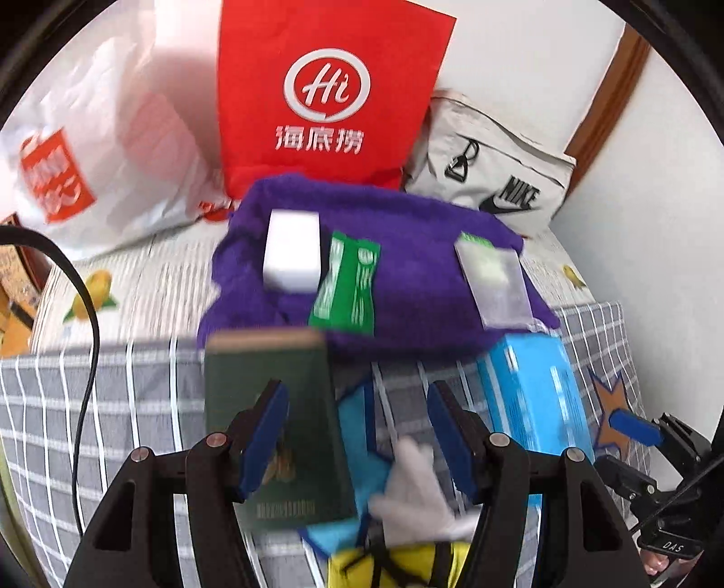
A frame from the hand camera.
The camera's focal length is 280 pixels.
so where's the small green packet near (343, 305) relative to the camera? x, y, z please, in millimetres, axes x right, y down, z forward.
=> [-12, -8, 244]
